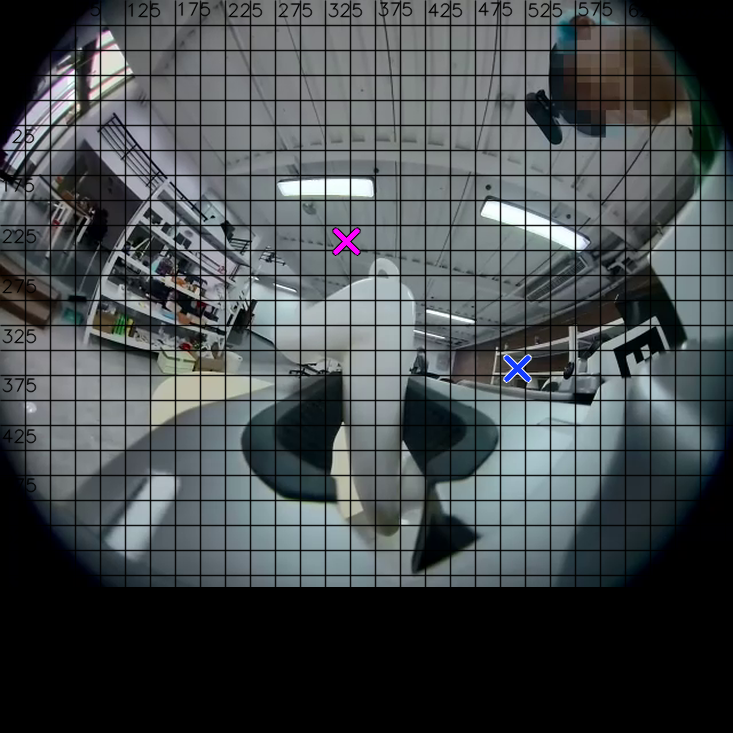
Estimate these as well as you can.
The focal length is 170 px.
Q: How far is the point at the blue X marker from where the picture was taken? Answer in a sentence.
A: It's about 9.1 feet away.
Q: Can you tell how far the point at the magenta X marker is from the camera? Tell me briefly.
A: Roughly 10.0 feet.
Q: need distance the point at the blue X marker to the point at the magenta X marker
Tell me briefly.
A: Just about 14.5 feet.
